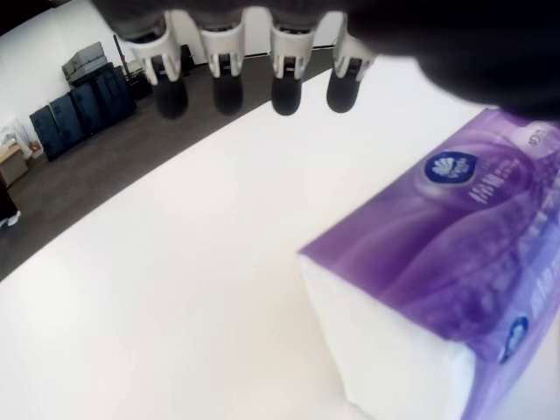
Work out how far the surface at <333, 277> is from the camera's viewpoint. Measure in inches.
3.5
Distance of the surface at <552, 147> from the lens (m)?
0.096
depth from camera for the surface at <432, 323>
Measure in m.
0.067
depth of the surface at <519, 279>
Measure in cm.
6.7
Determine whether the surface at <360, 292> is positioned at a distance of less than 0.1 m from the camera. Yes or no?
Yes
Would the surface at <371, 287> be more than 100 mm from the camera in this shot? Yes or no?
No
